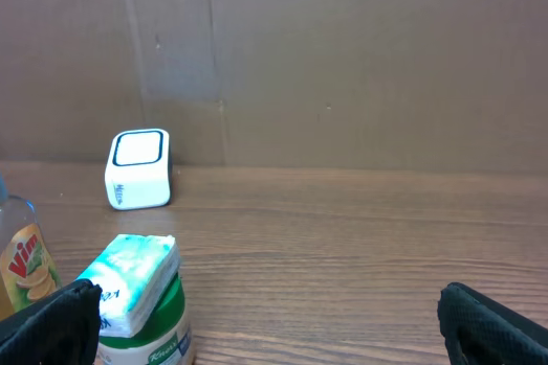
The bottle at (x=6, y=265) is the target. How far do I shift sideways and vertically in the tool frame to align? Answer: 20.6 cm left, then 9.7 cm down
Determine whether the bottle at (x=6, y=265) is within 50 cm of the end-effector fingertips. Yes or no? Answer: yes
